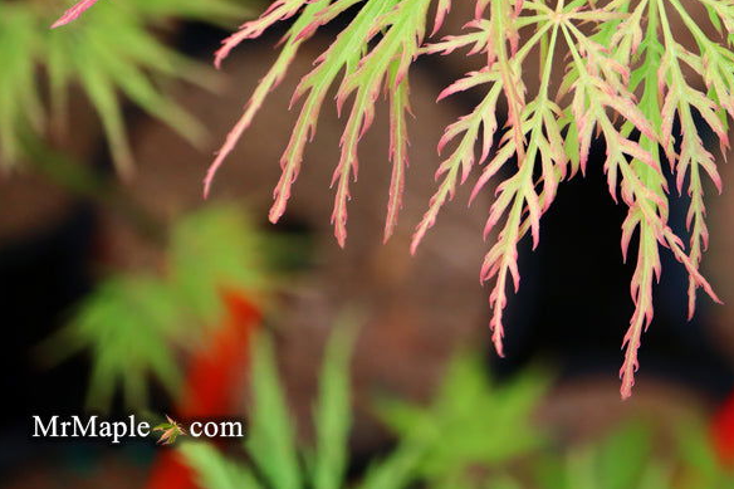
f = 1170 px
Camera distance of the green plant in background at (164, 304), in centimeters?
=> Roughly 44.3 cm from the viewpoint.
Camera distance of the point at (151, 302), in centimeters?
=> Roughly 44.2 cm from the viewpoint.
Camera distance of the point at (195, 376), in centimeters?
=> Roughly 46.9 cm from the viewpoint.
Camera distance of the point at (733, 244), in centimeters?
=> Roughly 48.4 cm from the viewpoint.
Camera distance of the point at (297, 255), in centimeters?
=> Roughly 47.5 cm from the viewpoint.
